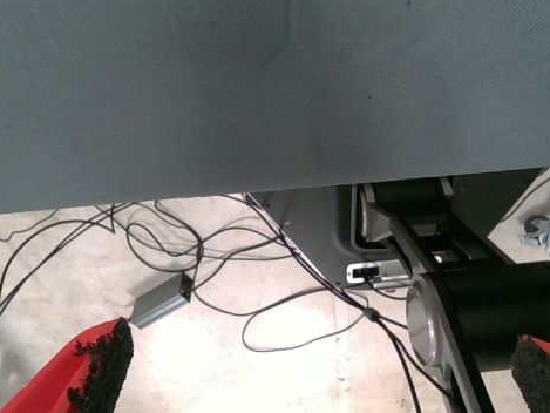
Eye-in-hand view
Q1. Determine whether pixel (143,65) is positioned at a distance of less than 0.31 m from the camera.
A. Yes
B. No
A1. A

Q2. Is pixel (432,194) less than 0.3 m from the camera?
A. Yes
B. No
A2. B

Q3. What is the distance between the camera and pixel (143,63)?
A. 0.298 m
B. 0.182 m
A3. B

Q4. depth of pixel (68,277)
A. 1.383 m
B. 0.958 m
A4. A

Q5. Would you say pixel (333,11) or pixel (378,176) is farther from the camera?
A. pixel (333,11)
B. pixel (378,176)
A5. B

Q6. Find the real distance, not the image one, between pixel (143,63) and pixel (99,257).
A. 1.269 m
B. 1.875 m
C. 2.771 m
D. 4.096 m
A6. A

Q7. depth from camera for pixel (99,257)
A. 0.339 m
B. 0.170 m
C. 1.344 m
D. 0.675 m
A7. C

